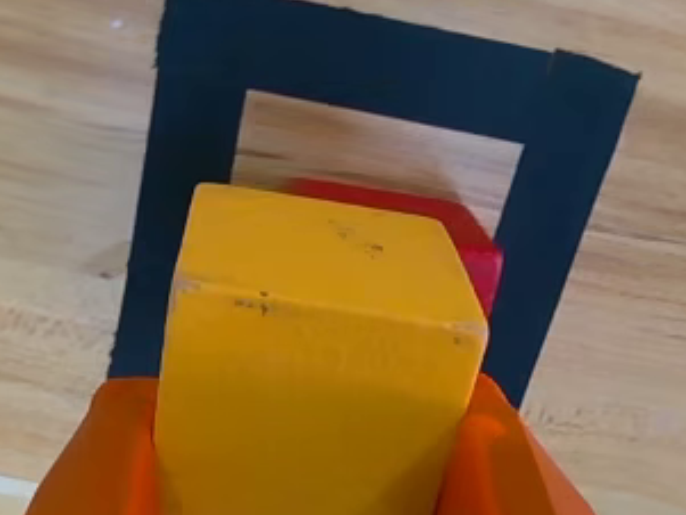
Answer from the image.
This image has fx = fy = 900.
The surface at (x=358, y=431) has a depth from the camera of 119 millimeters.
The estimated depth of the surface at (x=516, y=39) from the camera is 199 millimeters.
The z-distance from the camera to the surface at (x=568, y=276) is 216 millimeters.
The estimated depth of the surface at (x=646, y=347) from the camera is 223 millimeters.
